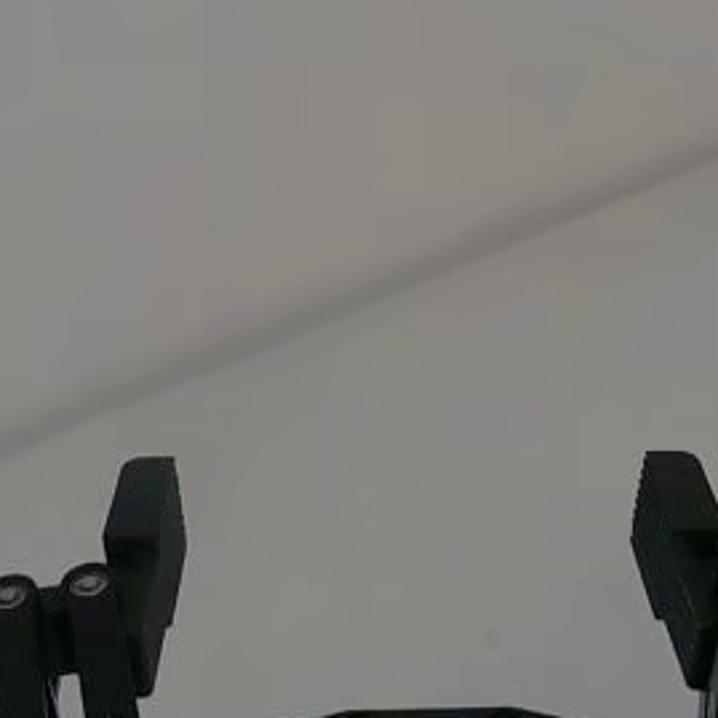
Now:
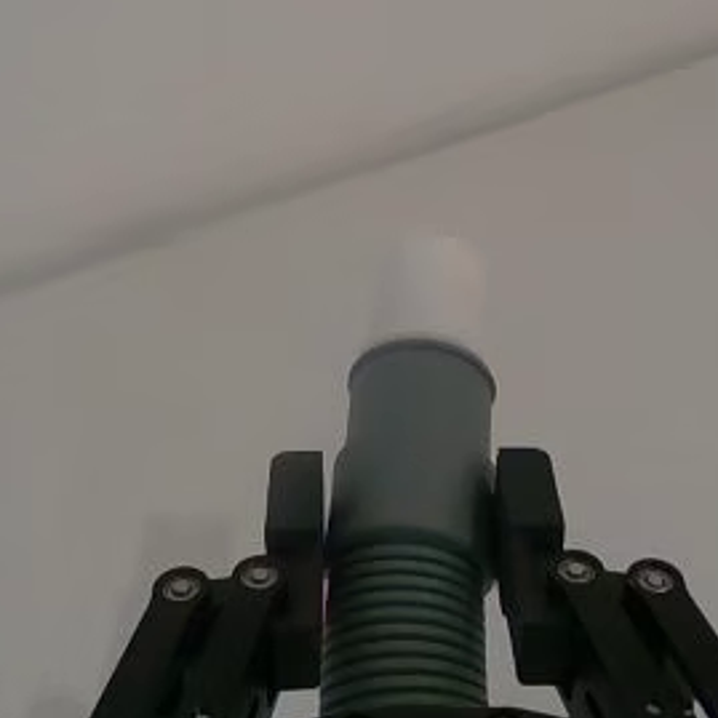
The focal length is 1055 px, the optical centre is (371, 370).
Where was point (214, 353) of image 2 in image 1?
[313, 435]
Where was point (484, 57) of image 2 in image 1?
[526, 164]
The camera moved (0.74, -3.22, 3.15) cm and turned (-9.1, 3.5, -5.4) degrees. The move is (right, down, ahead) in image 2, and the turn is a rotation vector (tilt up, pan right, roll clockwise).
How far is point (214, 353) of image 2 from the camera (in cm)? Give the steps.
Same point in image 1: (313, 435)
Lens distortion: small
Without the rotation = (313, 435) rotated by (9.1, -3.5, 5.4) degrees = (250, 258)
Parallax in y = 258 - 353 = -95 px
Pixels from centre = 258 - 370 = -112 px
Depth = (focal length * move down - pixels from centre * move ahead) / parallax = (1055 * (-3.22) - (-112) * 3.15) / (-95) = (-3397.1 - (-352.8)) / (-95) = -3044.3 / (-95) = 32.0 cm
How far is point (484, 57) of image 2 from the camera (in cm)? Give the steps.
Same point in image 1: (526, 164)
Lens distortion: small
Without the rotation = (526, 164) rotated by (9.1, -3.5, 5.4) degrees = (493, -1)
Parallax in y = -1 - 57 = -58 px
Pixels from centre = -1 - 370 = -371 px
Depth = (focal length * move down - pixels from centre * move ahead) / parallax = (1055 * (-3.22) - (-371) * 3.15) / (-58) = (-3397.1 - (-1168.65)) / (-58) = -2228.45 / (-58) = 38.4 cm
